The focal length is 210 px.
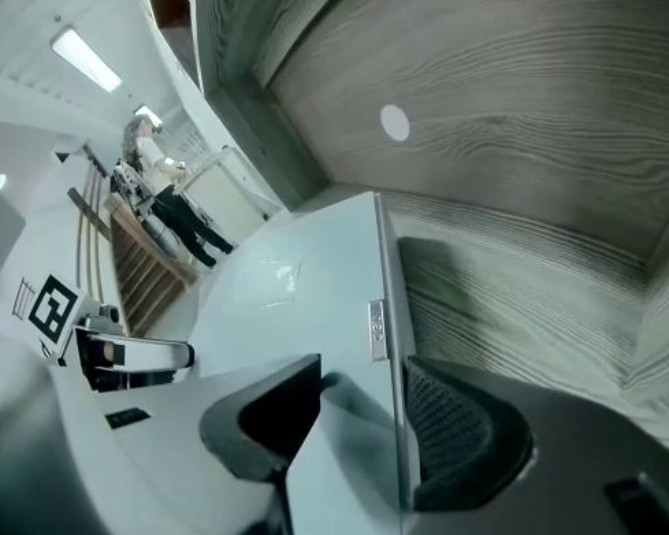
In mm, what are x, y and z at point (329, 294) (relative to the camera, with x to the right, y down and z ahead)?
(-4, 18, 137)

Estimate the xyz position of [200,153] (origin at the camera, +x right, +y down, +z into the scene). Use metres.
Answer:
(-2.818, -2.267, 3.616)

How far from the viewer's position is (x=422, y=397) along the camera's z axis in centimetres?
7.5

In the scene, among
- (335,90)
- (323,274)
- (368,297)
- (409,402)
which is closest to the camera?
(409,402)

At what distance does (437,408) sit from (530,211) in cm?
21.9

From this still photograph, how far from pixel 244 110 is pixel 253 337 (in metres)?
0.478

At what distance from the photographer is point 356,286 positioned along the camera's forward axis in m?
0.130

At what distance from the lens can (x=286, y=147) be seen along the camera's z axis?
456 millimetres

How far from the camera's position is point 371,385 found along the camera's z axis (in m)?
0.099

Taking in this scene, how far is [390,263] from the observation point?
0.132 meters

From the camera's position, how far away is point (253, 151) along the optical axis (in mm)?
426

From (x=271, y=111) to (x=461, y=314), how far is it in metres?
0.537

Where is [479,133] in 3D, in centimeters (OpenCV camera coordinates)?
(13.7, -13.1, 14.8)

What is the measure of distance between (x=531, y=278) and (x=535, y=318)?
38mm

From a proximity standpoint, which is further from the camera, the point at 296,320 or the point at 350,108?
the point at 350,108

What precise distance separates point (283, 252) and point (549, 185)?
0.838 ft

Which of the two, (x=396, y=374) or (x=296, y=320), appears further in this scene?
(x=296, y=320)

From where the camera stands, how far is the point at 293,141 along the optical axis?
0.458 metres

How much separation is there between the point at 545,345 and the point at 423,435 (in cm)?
11.7

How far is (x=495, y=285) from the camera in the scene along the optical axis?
150mm

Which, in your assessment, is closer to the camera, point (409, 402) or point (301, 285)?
point (409, 402)

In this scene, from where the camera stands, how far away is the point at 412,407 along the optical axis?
8.3cm

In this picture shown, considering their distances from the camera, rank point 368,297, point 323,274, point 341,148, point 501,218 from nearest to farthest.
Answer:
point 368,297 → point 323,274 → point 501,218 → point 341,148
